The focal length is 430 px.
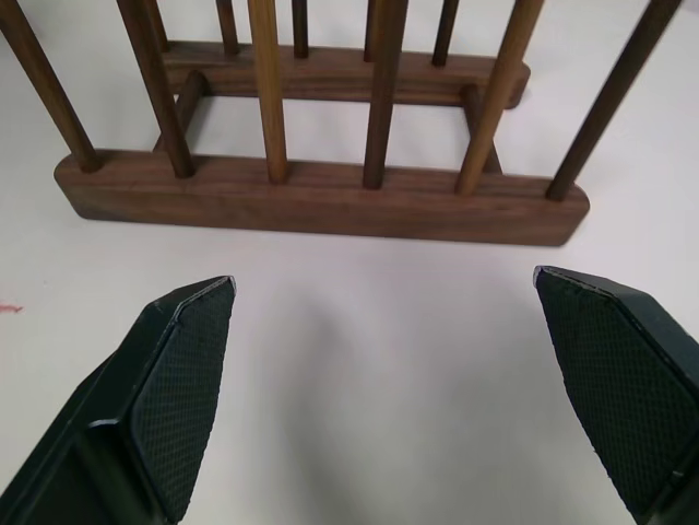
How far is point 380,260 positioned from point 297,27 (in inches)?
5.28

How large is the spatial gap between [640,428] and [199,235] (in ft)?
0.535

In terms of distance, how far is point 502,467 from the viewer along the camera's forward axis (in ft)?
0.393

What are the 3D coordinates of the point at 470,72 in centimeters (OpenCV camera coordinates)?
(6.8, -10.3, 23.3)

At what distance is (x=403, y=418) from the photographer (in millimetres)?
135

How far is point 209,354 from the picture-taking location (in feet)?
0.272

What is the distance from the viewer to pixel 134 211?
0.581 feet

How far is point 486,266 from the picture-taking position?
17.4 centimetres

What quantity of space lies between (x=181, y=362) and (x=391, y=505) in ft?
0.272

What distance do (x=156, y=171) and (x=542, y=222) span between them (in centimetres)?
15.5

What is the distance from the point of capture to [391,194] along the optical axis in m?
0.172

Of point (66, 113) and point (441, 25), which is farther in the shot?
point (441, 25)

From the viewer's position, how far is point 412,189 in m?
0.172

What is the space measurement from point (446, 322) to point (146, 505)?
0.116 m

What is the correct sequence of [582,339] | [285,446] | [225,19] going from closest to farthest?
[582,339] < [285,446] < [225,19]

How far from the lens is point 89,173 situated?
0.169 metres

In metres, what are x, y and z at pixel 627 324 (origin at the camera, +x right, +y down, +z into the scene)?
(0.046, 0.010, 0.070)

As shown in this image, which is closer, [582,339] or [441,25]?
[582,339]

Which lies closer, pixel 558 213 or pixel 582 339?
pixel 582 339

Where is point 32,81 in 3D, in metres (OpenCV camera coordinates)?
(-0.108, -0.063, 0.148)

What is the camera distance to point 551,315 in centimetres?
9.4

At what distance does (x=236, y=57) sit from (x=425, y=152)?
11.6cm

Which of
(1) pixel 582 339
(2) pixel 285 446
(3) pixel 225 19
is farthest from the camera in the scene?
(3) pixel 225 19
